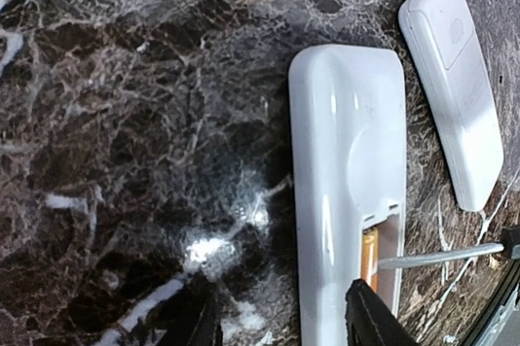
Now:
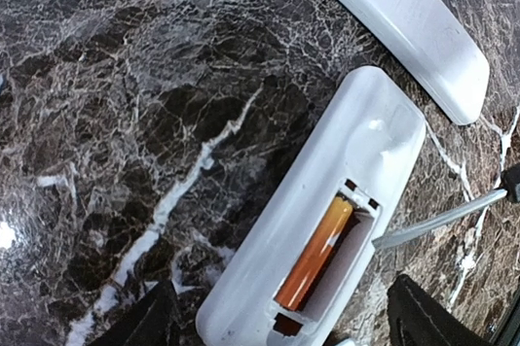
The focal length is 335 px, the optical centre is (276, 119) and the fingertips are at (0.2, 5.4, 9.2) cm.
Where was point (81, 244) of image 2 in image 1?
[90, 283]
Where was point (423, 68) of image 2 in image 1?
[458, 149]
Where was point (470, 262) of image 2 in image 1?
[425, 330]
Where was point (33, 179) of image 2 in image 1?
[41, 195]
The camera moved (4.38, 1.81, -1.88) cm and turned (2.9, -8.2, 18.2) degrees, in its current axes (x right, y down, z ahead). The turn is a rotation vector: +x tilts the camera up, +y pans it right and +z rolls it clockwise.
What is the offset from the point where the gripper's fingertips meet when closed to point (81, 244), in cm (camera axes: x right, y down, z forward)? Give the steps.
In image 1: (90, 283)
Lens distortion: too large to triangulate
Estimated depth ≈ 9.6 cm
Right of the camera ≈ -6.7 cm
Down from the camera ≈ 4.3 cm
From the fingertips = (right, down, depth) − fingertips = (-6.7, 4.3, 9.6) − (0.2, 5.4, 9.2) = (-6.9, -1.1, 0.4) cm
If I closed now, would that point be between the fingertips? no
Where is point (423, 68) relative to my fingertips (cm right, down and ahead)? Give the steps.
In image 1: (458, 149)
Lens distortion: too large to triangulate
Estimated depth ≈ 16.0 cm
Right of the camera ≈ 7.5 cm
Down from the camera ≈ -2.7 cm
From the fingertips = (right, down, depth) − fingertips = (7.5, -2.7, 16.0) − (0.2, 5.4, 9.2) = (7.3, -8.1, 6.8) cm
If I closed now, would that point be between the fingertips? no
